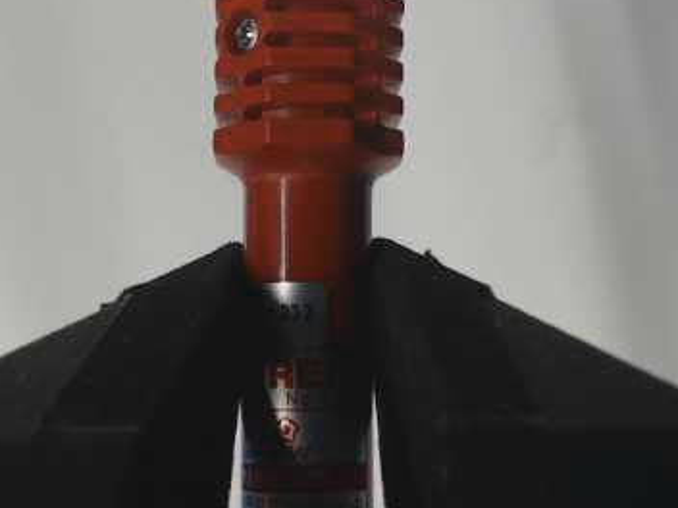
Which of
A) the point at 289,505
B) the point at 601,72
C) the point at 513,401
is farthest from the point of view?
the point at 601,72

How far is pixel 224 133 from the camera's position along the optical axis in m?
0.155

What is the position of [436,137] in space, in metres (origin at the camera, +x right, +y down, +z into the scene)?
(0.019, -0.023, 0.246)

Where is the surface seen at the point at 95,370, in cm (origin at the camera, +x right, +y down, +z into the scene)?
(-2.0, 1.0, 10.2)

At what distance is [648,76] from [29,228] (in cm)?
12.6

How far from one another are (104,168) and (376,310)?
0.119 meters

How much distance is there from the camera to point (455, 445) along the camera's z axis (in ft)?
0.280

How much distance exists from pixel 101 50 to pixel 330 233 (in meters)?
0.113

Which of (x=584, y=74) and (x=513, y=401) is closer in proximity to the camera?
(x=513, y=401)

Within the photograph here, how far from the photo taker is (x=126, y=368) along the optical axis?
0.103 meters

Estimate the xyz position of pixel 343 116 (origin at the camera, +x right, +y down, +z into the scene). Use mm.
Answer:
(1, -17, 153)

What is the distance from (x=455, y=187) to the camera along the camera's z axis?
247mm

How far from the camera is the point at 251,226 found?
0.155 metres

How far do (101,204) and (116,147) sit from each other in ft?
0.040

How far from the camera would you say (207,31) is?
248 mm

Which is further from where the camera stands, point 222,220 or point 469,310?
point 222,220

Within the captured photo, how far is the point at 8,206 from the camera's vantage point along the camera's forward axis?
252mm

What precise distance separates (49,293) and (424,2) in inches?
3.75

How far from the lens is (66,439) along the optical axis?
0.086 metres

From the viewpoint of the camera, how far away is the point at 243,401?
0.154 meters

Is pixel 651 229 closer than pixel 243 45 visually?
No

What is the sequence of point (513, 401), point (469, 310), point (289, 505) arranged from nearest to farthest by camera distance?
point (513, 401) < point (469, 310) < point (289, 505)

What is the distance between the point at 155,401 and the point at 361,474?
6.2 centimetres
